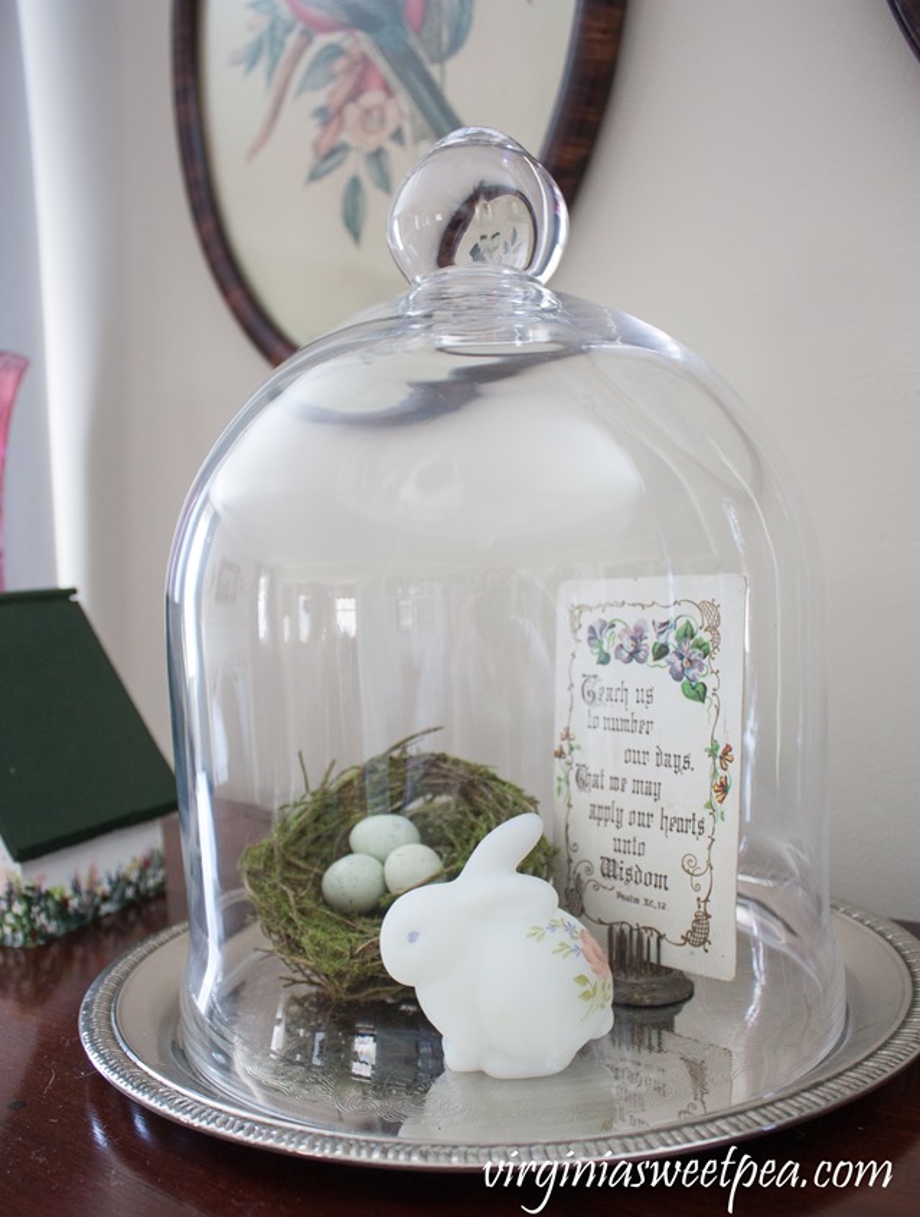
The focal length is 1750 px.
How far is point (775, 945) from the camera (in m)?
0.59
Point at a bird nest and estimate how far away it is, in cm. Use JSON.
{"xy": [325, 839], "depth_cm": 60.6}
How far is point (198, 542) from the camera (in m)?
0.62
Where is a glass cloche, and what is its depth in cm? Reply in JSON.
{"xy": [492, 685], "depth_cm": 64.0}
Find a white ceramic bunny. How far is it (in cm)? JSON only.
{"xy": [499, 963], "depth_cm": 50.5}
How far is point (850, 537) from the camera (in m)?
0.68
